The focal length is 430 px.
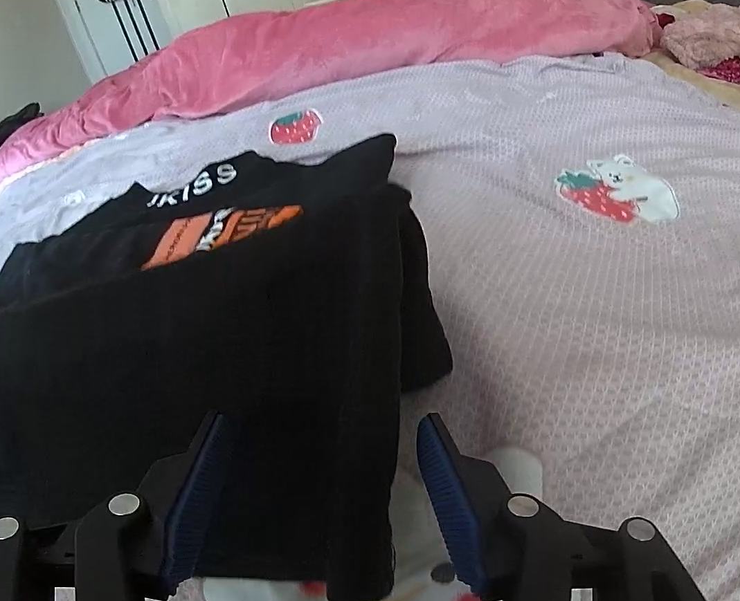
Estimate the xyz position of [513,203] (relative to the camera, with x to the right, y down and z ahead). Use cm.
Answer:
(9.7, -6.4, 26.7)

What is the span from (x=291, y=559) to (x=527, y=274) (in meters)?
0.172

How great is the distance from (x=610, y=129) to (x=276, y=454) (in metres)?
0.384

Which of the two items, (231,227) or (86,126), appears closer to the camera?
(231,227)

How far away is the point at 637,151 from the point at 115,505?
1.314ft

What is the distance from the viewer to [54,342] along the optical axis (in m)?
0.145

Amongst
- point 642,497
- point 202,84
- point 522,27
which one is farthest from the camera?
point 202,84

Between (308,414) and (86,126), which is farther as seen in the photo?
(86,126)

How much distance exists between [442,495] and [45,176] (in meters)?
0.810

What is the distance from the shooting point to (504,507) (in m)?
0.076

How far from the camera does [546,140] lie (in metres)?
0.326

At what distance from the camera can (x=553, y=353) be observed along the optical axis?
164 mm

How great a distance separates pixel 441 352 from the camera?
0.539 feet

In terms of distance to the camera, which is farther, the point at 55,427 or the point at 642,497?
the point at 55,427

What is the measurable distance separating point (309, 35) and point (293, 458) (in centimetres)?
53.5

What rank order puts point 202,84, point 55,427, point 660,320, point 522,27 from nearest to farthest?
point 55,427 → point 660,320 → point 522,27 → point 202,84

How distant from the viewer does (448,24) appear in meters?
0.470

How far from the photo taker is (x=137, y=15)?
94.59 inches

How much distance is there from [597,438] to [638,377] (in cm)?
3.3

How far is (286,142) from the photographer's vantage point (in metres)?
0.413

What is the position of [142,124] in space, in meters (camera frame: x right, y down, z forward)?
(-0.384, -0.311, 0.613)

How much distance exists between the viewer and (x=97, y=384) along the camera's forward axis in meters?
0.141

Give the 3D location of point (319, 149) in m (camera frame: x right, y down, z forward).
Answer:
(-0.045, -0.142, 0.380)
